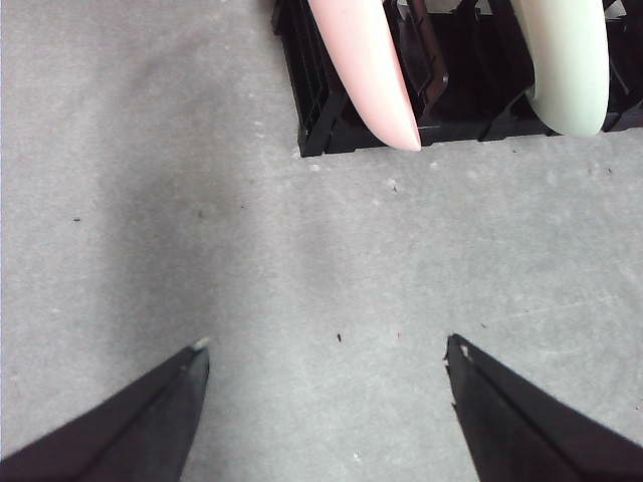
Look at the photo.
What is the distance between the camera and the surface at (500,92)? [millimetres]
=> ~359 millimetres
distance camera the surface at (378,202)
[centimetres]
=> ~34.8 centimetres
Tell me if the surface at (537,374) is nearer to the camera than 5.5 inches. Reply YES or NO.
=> NO
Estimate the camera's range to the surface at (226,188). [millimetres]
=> ~319 millimetres
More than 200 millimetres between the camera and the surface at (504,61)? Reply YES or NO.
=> YES
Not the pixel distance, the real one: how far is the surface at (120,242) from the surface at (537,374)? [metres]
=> ~0.305 metres
